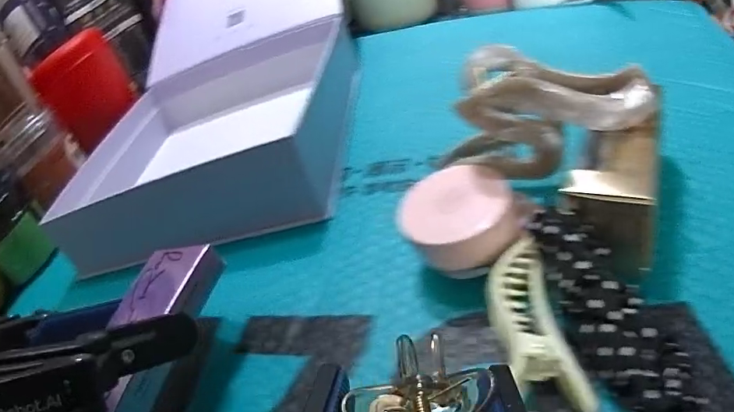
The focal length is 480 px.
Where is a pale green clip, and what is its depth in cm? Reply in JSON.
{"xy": [529, 327], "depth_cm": 17.1}
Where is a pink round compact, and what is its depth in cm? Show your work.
Location: (459, 216)
Edge pixels: (421, 254), (502, 178)
Span in the image = sqrt((502 - 421)**2 + (254 - 178)**2) = 111 px
Real span ~ 4.8 cm
Distance from the camera = focal length * real span / span in the image = 480 * 4.8 / 111 = 20.8 cm
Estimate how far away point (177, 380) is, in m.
0.214
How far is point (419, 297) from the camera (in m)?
0.216
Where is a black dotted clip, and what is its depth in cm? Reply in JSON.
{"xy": [621, 327], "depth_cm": 15.4}
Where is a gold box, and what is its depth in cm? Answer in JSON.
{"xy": [621, 194], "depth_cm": 16.9}
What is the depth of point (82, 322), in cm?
18.4
